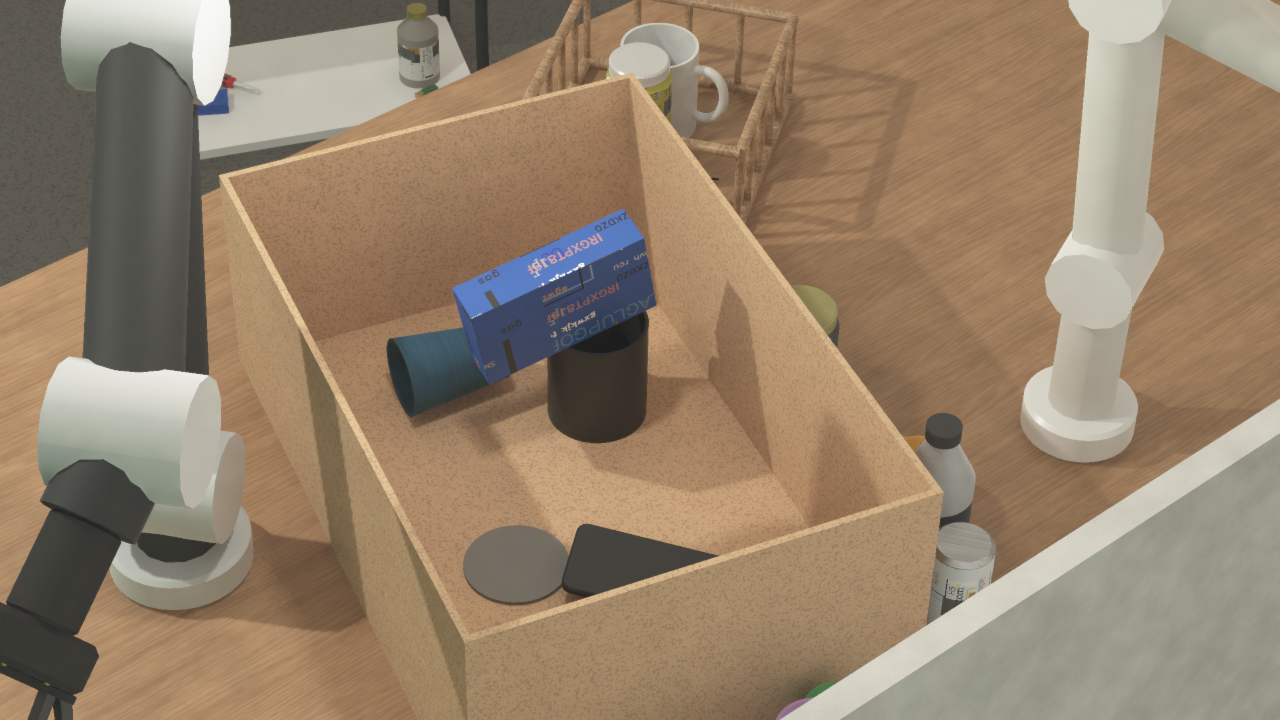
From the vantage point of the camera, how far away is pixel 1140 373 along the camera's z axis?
2.513 metres

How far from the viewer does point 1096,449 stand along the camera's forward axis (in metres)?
2.406

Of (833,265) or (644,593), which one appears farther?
(833,265)

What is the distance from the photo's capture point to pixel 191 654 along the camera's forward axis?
87.85 inches

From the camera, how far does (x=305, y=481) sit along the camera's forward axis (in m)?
2.361

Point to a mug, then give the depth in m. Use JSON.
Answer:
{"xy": [601, 383], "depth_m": 2.375}

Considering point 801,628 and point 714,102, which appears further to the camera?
point 714,102

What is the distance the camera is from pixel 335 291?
2.492m

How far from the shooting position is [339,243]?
245.7 cm

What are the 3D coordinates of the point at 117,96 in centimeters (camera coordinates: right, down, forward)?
(-38.6, -19.4, 196.6)

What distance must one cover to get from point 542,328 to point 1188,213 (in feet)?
2.452

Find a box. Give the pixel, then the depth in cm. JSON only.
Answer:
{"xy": [556, 296], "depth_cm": 230.3}

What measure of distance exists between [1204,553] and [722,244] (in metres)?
0.822

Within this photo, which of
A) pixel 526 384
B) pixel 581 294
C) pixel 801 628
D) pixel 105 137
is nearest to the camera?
pixel 105 137

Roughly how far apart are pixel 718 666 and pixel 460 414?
1.507ft

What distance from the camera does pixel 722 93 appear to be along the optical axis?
2722mm

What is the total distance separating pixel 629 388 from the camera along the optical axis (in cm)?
239.4

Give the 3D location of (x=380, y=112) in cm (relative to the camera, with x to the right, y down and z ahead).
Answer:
(-39.8, -38.0, 408.8)

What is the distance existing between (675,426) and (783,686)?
364 mm
